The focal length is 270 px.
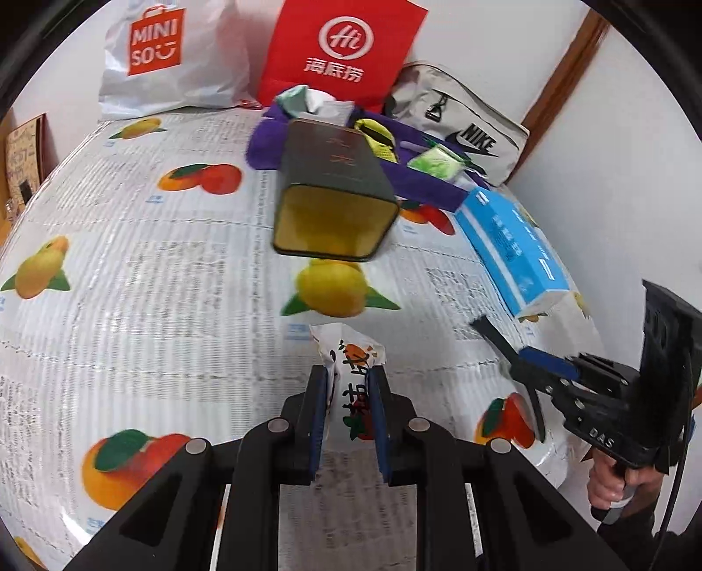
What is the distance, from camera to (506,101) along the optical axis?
0.484 meters

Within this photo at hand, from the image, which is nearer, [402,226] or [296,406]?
[296,406]

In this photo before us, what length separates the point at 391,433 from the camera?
7.2cm

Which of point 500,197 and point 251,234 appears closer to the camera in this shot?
point 251,234

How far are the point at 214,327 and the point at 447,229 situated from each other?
0.883ft

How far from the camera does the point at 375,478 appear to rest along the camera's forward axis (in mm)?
126

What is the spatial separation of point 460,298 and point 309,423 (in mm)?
200

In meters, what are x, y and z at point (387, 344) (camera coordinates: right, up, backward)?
(0.027, -0.026, -0.177)

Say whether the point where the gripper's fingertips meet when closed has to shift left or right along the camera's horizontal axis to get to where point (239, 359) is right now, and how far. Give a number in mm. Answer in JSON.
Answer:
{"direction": "left", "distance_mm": 58}

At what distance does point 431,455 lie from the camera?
61mm

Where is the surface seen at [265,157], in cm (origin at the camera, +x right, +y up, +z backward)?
(-8.0, 14.5, -22.7)

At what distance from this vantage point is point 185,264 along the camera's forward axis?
156 mm

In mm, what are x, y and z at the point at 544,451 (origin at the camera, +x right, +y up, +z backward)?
(181, -134, -170)

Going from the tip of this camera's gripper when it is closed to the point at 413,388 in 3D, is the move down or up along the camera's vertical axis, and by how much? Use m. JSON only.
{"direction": "down", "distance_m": 0.019}

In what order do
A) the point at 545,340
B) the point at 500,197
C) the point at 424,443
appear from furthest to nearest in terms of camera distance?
the point at 500,197 → the point at 545,340 → the point at 424,443

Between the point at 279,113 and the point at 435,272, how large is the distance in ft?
0.838

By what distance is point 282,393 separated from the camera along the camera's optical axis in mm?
136

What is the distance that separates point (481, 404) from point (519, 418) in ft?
0.168

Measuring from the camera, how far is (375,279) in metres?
0.208

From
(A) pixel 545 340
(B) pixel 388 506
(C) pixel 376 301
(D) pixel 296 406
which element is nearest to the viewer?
(D) pixel 296 406

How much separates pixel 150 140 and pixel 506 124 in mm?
658

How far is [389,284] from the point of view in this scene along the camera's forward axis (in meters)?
0.209

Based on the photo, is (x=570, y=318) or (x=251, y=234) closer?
(x=251, y=234)

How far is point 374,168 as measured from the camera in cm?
18.2

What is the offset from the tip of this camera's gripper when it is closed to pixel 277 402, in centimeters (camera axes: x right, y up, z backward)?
(-3.7, -1.6, -0.3)

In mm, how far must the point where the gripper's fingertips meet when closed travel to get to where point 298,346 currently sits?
38

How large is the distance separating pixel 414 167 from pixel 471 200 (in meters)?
0.089
